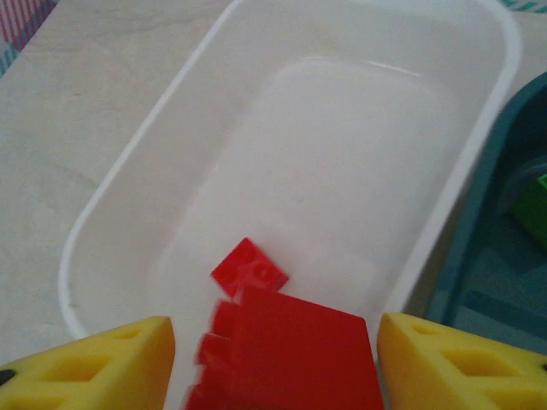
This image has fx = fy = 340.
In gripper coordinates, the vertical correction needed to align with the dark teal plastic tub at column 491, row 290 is 0.041 m down.
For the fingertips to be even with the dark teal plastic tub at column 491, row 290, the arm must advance 0.066 m.
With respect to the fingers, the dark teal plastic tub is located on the right.
